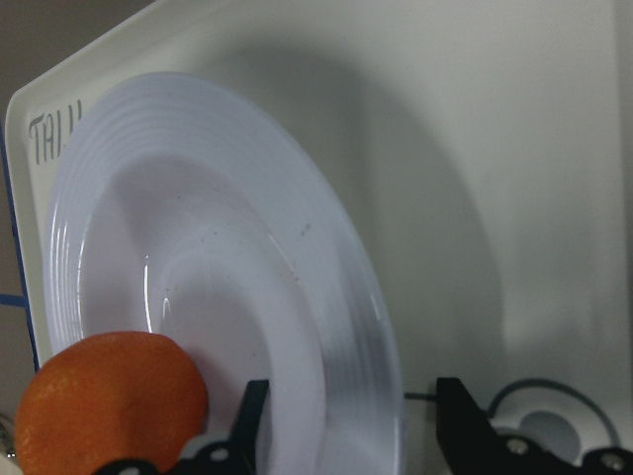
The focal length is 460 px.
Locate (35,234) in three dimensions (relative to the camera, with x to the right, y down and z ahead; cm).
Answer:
(-20.7, -0.3, 33.5)

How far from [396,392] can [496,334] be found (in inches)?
1.48

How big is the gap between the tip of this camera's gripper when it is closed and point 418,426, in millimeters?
26

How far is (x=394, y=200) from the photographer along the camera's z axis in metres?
0.16

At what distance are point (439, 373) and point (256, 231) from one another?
90 millimetres

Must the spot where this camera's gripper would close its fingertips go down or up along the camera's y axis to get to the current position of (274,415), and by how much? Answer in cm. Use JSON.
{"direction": "down", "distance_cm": 1.9}

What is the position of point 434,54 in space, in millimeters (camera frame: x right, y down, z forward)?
(37, -58, 146)

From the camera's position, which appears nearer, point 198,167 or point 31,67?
point 198,167

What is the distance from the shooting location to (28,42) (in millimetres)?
323

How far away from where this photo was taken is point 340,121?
0.557ft

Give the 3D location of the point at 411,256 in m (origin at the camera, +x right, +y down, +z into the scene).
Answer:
(0.032, 0.007, 0.158)

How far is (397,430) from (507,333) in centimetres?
4.5

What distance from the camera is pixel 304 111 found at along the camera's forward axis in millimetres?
179

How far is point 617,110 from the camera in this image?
0.389 feet

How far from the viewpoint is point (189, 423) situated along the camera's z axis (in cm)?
19.7

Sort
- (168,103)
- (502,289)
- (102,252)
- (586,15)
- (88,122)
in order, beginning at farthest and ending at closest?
(102,252), (88,122), (168,103), (502,289), (586,15)

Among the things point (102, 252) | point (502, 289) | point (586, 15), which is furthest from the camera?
point (102, 252)

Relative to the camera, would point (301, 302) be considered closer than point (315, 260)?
No

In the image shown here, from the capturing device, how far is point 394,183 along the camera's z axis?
159 millimetres

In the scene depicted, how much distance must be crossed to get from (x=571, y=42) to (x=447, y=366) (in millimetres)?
104

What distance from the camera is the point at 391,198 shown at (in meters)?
0.16

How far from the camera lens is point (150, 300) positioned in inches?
9.52

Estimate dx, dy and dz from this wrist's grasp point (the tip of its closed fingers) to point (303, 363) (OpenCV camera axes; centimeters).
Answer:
(-1.8, -0.7, 2.4)

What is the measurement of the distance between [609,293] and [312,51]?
12.8 centimetres

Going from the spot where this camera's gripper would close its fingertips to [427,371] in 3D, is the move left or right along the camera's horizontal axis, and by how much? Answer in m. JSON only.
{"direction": "right", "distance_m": 0.026}

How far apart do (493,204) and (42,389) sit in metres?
0.18

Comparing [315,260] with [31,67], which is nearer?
[315,260]
